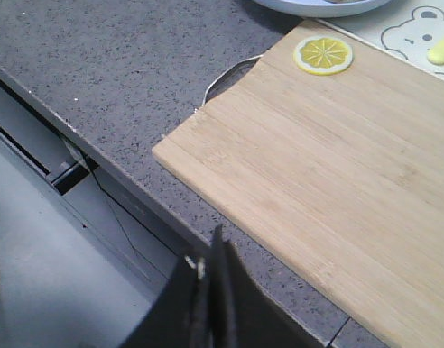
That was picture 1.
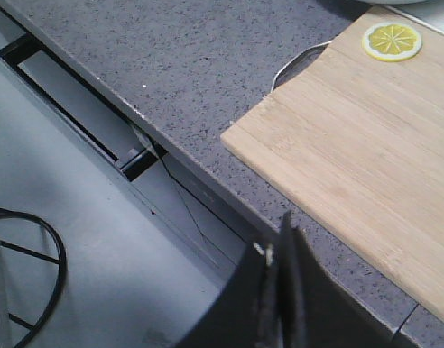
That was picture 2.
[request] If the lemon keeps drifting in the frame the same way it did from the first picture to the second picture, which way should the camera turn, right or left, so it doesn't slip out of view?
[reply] Right.
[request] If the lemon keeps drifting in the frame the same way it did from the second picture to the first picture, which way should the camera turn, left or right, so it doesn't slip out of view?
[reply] Left.
